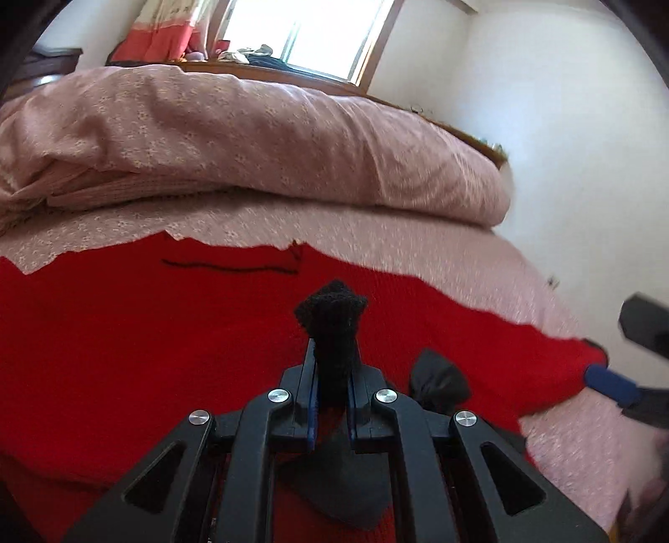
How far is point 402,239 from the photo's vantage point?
0.35 metres

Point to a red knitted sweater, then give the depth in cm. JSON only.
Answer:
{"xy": [125, 334], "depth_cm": 12.3}

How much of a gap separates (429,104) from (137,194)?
281.6 cm

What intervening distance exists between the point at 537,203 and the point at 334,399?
6.046ft

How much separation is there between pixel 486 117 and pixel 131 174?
234.5cm

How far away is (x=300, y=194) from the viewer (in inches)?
12.83

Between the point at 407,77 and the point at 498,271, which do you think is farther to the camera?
the point at 407,77

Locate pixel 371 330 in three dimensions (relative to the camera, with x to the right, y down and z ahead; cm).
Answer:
(2.9, 3.9, 19.5)

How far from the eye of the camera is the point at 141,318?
0.14 m

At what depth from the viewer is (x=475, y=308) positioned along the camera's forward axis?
0.917 feet

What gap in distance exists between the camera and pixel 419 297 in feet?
0.80

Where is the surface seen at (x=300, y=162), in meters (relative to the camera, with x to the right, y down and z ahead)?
(-0.042, -0.143, 0.290)

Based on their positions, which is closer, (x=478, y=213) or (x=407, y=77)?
(x=478, y=213)

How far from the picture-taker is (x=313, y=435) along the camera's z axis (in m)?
0.06

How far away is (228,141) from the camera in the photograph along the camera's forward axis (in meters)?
0.23

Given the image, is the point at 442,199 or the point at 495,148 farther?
the point at 495,148

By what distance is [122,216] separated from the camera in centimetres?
21.2

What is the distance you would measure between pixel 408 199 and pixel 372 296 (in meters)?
0.24
